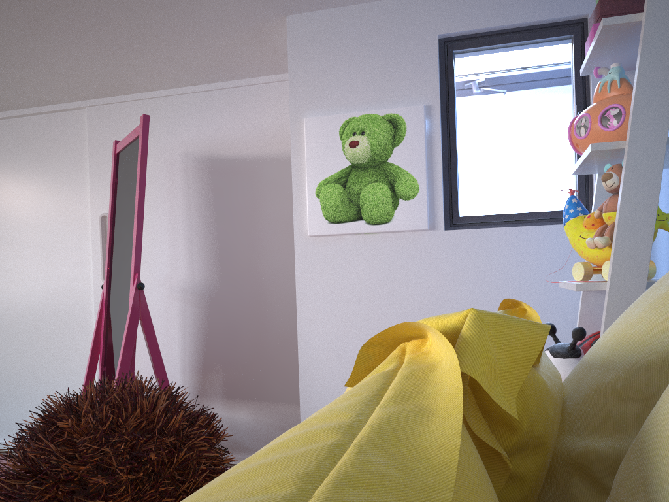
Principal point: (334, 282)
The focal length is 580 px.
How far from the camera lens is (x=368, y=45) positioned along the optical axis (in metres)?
2.11

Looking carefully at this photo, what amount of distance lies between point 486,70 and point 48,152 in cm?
220

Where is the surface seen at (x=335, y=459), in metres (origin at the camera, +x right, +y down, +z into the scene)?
(0.00, 0.09, 0.28)

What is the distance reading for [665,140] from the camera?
1206 millimetres

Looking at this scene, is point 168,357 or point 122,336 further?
point 168,357

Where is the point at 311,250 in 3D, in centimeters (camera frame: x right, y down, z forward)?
(-8, -12, 218)

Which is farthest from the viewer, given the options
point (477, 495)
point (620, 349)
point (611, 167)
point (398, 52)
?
point (398, 52)

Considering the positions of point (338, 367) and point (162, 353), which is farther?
point (162, 353)

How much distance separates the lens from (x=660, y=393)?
482mm

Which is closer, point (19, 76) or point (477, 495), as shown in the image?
point (477, 495)

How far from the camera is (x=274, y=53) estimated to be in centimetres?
242

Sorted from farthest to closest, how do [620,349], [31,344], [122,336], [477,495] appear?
[31,344] → [122,336] → [620,349] → [477,495]

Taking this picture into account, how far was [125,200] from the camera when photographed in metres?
2.36

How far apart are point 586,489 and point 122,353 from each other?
186cm

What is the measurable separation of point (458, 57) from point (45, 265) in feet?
7.36

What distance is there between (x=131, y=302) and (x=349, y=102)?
1.08m

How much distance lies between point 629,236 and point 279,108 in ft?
5.76

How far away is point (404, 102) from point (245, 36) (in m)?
0.74

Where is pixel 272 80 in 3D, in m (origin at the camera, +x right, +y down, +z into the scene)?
(-0.28, -0.90, 2.59)

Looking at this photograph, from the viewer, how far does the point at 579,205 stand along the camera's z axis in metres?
1.50

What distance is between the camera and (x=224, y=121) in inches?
105

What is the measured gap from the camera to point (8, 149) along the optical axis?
302 centimetres

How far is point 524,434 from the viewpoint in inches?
18.4
